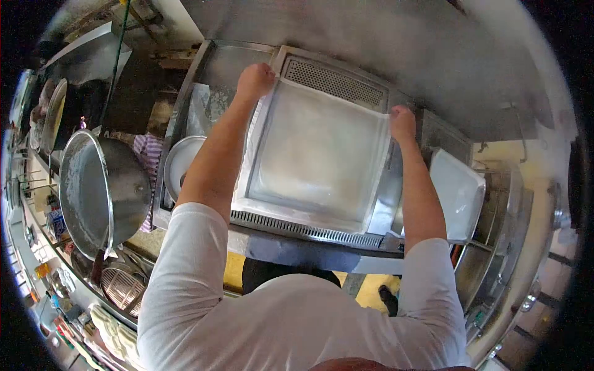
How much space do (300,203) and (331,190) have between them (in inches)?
3.96

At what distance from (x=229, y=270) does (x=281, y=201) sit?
1219 mm

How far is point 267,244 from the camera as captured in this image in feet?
1.871

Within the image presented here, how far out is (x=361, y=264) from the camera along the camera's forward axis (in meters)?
0.633

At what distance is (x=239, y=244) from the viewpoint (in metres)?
0.572

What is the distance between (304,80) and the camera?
511 mm

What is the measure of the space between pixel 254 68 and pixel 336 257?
2.026 ft

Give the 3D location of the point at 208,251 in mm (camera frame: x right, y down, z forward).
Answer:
(-104, 82, 208)

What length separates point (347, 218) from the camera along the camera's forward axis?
1.807 ft

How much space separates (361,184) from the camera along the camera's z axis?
0.550 m

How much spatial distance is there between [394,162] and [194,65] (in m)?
0.818

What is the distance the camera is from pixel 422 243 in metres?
0.274

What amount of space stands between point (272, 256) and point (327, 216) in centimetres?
21.8

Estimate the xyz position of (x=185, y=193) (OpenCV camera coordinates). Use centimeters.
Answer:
(-16.9, 1.4, 26.5)

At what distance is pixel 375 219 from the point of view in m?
0.679

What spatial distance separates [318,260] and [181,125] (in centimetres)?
63.9

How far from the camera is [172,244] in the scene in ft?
0.632

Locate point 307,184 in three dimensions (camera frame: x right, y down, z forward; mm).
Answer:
(39, -1, 532)
